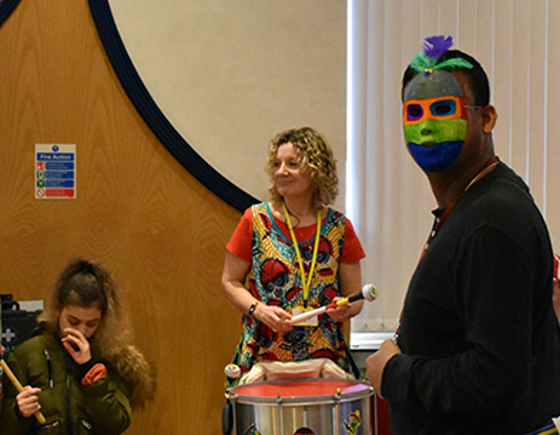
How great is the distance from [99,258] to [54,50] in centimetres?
93

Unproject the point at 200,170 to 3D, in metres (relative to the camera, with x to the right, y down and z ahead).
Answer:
(-0.36, -0.21, 4.51)

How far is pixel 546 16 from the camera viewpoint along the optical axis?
4820mm

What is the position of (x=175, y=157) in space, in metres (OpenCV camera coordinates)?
(-0.46, -0.27, 4.51)

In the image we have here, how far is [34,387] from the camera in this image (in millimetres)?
3860

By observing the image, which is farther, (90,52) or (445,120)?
(90,52)

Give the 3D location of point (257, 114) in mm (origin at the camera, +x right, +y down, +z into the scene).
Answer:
(-103, -462, 4588)

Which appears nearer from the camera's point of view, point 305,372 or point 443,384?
point 443,384

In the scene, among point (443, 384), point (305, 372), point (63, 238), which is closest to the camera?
point (443, 384)

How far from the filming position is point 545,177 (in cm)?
481

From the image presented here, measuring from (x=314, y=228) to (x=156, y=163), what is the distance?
934mm

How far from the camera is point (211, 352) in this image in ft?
14.9

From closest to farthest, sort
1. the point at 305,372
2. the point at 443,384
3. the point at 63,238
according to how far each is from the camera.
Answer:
the point at 443,384, the point at 305,372, the point at 63,238

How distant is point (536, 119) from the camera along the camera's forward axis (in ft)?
15.8

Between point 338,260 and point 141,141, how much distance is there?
43.9 inches

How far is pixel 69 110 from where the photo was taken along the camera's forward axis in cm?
446

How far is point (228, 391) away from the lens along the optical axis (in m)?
3.49

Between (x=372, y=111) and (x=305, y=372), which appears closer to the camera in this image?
(x=305, y=372)

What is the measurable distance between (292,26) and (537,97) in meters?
1.22

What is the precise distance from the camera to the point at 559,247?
4.83m

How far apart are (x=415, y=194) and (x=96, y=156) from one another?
1459 millimetres

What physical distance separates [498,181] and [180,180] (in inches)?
110

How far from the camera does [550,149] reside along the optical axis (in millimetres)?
4817
